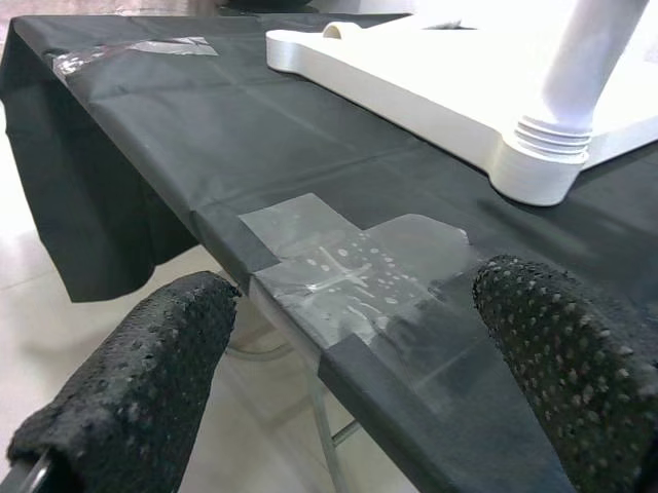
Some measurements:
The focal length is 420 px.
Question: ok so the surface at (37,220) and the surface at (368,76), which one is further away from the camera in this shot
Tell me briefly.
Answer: The surface at (37,220) is the farther one.

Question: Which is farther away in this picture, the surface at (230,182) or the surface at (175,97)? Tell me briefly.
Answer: It's the surface at (175,97).

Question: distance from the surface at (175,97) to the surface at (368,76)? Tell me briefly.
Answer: Close to 17.6 cm.

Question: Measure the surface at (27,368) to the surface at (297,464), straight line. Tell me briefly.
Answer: Close to 57.9 cm.

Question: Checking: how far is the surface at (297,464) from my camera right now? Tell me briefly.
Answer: Somewhere near 78.1 cm.

